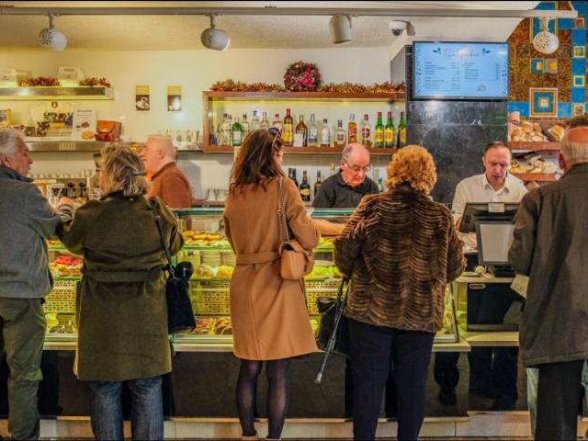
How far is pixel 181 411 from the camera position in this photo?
3.69m

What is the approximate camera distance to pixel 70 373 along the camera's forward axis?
3676 millimetres

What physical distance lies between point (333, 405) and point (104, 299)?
1455 mm

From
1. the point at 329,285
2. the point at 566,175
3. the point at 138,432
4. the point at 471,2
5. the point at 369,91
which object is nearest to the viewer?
the point at 566,175

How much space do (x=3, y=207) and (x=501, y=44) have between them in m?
4.94

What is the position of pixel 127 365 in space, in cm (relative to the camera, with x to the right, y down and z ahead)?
(-82, 71, 311)

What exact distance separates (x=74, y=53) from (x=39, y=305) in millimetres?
4541

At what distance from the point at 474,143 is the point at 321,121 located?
5.47ft

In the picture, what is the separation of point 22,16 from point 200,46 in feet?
6.41

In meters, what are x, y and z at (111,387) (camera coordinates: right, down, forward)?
(-0.92, 0.85, 3.21)

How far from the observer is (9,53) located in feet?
23.5

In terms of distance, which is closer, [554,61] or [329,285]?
[329,285]

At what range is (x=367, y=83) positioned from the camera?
7.07 m

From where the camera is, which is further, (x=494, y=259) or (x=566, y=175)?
(x=494, y=259)

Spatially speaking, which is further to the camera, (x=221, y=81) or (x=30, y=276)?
(x=221, y=81)

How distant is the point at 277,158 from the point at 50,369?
1824mm

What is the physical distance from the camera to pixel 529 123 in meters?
6.60

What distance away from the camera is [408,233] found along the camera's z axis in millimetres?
3022

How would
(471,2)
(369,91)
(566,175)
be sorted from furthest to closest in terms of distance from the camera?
1. (369,91)
2. (471,2)
3. (566,175)

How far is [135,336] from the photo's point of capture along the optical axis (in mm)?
3133

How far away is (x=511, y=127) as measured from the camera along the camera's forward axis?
259 inches

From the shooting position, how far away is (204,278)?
12.5ft

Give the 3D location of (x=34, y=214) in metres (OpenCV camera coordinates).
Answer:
(-1.33, -0.03, 3.25)
